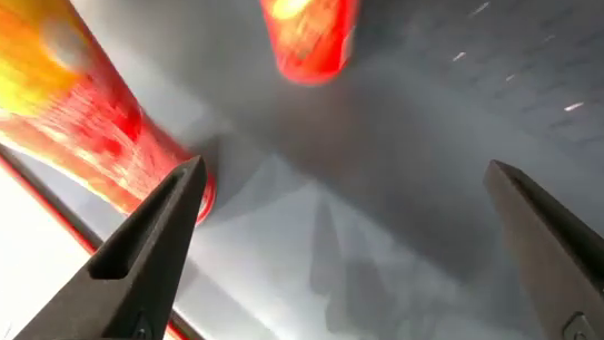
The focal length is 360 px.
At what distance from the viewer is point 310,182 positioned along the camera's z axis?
1.005ft

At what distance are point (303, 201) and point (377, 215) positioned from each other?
0.061 meters

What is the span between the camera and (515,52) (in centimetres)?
27.1

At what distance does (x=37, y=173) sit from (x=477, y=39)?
38.6 centimetres

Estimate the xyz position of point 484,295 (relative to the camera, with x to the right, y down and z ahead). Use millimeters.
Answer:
(133, 91, 254)

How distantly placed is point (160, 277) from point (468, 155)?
0.929 ft

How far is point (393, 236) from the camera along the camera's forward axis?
0.279m

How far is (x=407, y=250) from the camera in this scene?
0.899 ft

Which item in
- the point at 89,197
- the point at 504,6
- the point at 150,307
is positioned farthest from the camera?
the point at 89,197

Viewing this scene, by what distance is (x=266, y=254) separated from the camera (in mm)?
281

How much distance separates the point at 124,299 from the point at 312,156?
252 millimetres

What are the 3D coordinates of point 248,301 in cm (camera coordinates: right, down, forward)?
(-3.9, 9.6, 26.6)

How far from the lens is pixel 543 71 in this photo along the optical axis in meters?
0.268

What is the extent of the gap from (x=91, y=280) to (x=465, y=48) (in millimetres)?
312

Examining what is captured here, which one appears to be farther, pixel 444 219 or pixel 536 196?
pixel 444 219

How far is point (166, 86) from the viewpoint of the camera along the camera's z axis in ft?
1.191

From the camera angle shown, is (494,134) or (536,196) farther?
(494,134)

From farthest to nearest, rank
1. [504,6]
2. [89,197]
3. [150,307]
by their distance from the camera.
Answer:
1. [89,197]
2. [504,6]
3. [150,307]

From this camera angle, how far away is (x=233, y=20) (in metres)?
0.402

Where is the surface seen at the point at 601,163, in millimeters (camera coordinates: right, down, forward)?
(251, -6, 290)

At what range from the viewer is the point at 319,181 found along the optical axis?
12.05 inches

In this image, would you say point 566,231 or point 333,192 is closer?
point 566,231

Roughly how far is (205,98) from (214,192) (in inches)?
3.92
